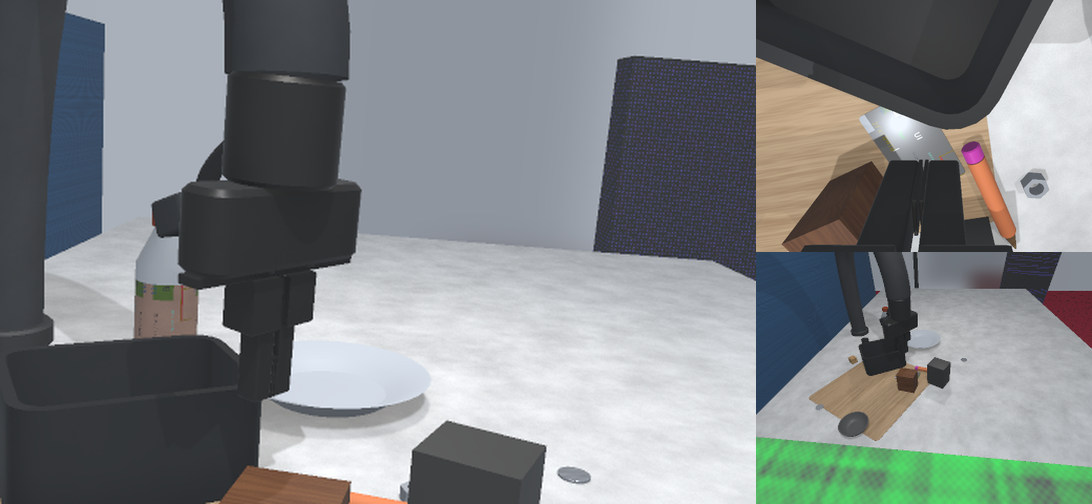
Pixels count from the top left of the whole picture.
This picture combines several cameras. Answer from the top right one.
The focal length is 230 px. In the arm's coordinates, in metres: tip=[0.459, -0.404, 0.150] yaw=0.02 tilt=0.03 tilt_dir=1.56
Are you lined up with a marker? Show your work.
Marker: pixel (989, 190)
Spot straight below the gripper: (933, 114)
Gap right in the picture: about 0.046 m
Gap up in the picture: about -0.061 m
Picture right, in the arm's axes = (cos(yaw), sin(yaw)) = (cos(0.02), sin(0.02)) = (1.000, 0.020)
Picture up, in the arm's axes = (-sin(yaw), cos(yaw)) = (-0.020, 1.000)
Move = gap right * picture right + gap up * picture up = 0.046 * (1.000, 0.020) + (-0.061) * (-0.020, 1.000) = (0.047, -0.060) m
Target = tip + move = (0.459, -0.404) + (0.047, -0.060) = (0.506, -0.464) m
Length of the move = sqrt(0.047^2 + (-0.060)^2) = 0.076 m
Lined up (within 0.02 m)? 0.076 >= 0.02, so no
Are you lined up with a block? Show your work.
Block: pixel (837, 210)
Spot straight below the gripper: (933, 114)
Gap right in the picture: about -0.059 m
Gap up in the picture: about -0.046 m
Picture right, in the arm's axes = (cos(yaw), sin(yaw)) = (cos(0.02), sin(0.02)) = (1.000, 0.020)
Picture up, in the arm's axes = (-sin(yaw), cos(yaw)) = (-0.020, 1.000)
Move = gap right * picture right + gap up * picture up = -0.059 * (1.000, 0.020) + (-0.046) * (-0.020, 1.000) = (-0.058, -0.047) m
Target = tip + move = (0.459, -0.404) + (-0.058, -0.047) = (0.401, -0.451) m
Length of the move = sqrt((-0.058)^2 + (-0.047)^2) = 0.075 m
Lined up (within 0.02 m)? 0.075 >= 0.02, so no
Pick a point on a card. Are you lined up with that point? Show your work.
Card: pixel (907, 137)
Spot straight below the gripper: (933, 114)
Gap right in the picture: about -0.021 m
Gap up in the picture: about -0.021 m
Picture right, in the arm's axes = (cos(yaw), sin(yaw)) = (cos(0.02), sin(0.02)) = (1.000, 0.020)
Picture up, in the arm's axes = (-sin(yaw), cos(yaw)) = (-0.020, 1.000)
Move = gap right * picture right + gap up * picture up = -0.021 * (1.000, 0.020) + (-0.021) * (-0.020, 1.000) = (-0.021, -0.021) m
Target = tip + move = (0.459, -0.404) + (-0.021, -0.021) = (0.438, -0.425) m
Length of the move = sqrt((-0.021)^2 + (-0.021)^2) = 0.030 m
Lined up (within 0.02 m)? 0.030 >= 0.02, so no
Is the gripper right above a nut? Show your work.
Nut: pixel (1036, 189)
Spot straight below the gripper: (933, 114)
Gap right in the picture: about 0.090 m
Gap up in the picture: about -0.070 m
Picture right, in the arm's axes = (cos(yaw), sin(yaw)) = (cos(0.02), sin(0.02)) = (1.000, 0.020)
Picture up, in the arm's axes = (-sin(yaw), cos(yaw)) = (-0.020, 1.000)
Move = gap right * picture right + gap up * picture up = 0.090 * (1.000, 0.020) + (-0.070) * (-0.020, 1.000) = (0.091, -0.068) m
Target = tip + move = (0.459, -0.404) + (0.091, -0.068) = (0.550, -0.472) m
Length of the move = sqrt(0.091^2 + (-0.068)^2) = 0.114 m
Lined up (within 0.02 m)? 0.114 >= 0.02, so no
